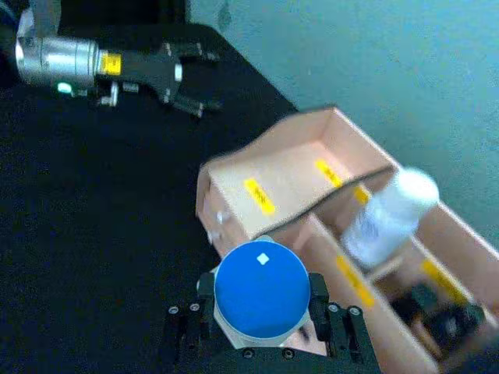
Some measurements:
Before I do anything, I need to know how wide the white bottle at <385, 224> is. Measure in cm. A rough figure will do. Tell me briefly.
For the white bottle at <385, 224>, the width is 4 centimeters.
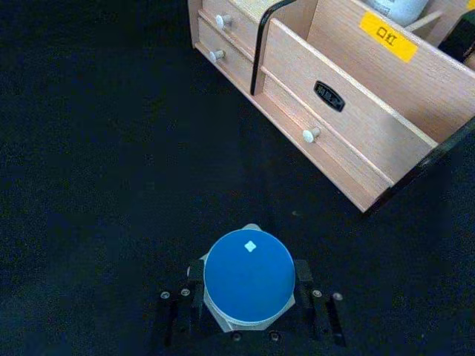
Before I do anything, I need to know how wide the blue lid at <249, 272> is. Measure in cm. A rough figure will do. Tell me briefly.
For the blue lid at <249, 272>, the width is 5 centimeters.
